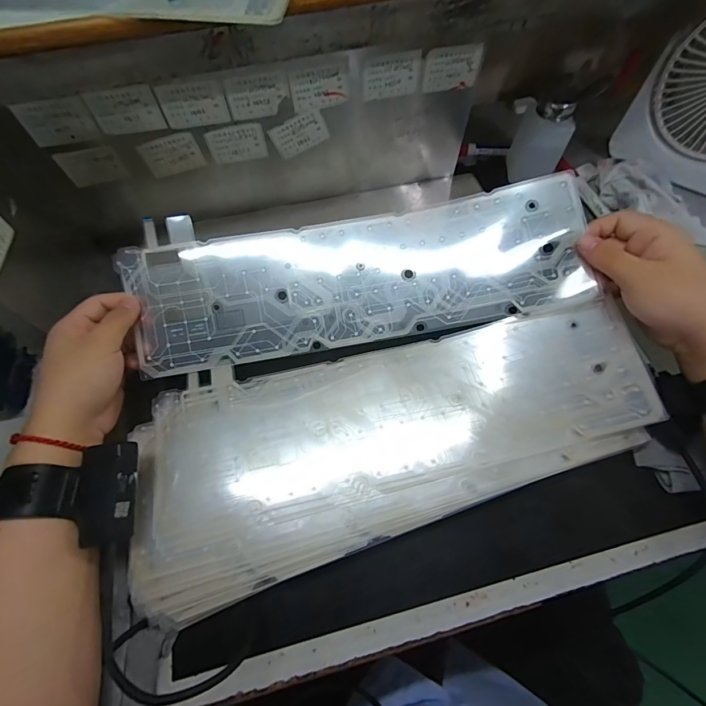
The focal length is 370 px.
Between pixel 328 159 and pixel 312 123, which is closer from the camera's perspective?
pixel 312 123

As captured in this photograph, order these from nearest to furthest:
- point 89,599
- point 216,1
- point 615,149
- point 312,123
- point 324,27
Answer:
1. point 216,1
2. point 324,27
3. point 89,599
4. point 312,123
5. point 615,149

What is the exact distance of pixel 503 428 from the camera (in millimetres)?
325

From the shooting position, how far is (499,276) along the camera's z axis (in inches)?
13.62

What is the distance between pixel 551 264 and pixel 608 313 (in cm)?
6.9

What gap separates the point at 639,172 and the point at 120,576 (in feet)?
2.255

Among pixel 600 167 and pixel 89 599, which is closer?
pixel 89 599

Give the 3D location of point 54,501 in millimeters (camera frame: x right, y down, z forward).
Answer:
(-215, 107, 264)

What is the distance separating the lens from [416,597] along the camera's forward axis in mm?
292

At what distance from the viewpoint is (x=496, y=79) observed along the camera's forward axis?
2.011ft

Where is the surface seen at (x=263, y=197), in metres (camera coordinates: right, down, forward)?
(-0.113, -0.197, 0.465)

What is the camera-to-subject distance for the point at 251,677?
0.273 meters

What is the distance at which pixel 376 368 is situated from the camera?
35.1 centimetres

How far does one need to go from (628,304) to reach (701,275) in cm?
4.9

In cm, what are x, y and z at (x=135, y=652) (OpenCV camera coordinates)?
(-16.5, 22.7, 27.9)

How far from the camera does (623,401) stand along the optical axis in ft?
1.050

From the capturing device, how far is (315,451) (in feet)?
1.045

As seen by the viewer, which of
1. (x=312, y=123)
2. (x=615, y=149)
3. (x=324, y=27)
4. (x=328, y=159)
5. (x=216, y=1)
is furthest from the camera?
(x=615, y=149)

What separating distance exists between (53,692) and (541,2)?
0.571m

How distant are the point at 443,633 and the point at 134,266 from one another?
41.0cm

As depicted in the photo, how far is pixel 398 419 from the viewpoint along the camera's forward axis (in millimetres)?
328

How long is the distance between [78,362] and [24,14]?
0.225 m

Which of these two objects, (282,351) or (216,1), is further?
(282,351)
